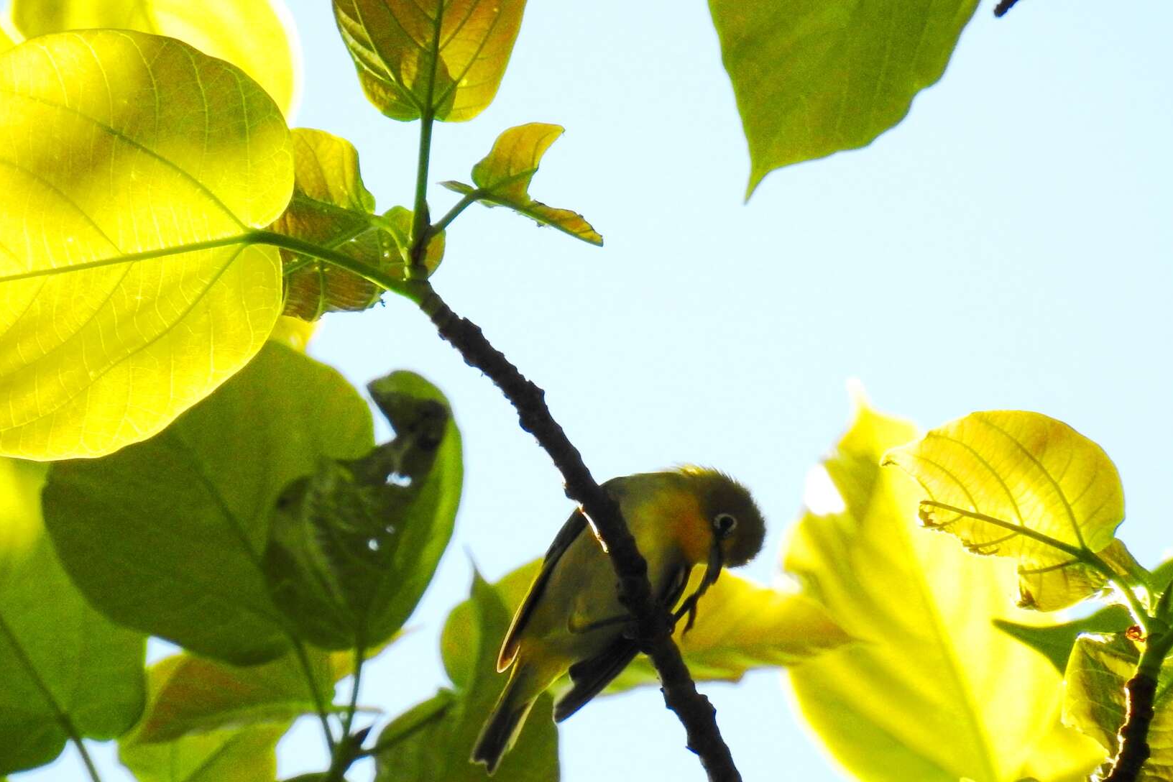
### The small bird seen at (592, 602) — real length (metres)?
0.100

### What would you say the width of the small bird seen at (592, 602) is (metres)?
0.042

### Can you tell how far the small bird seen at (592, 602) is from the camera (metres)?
0.506

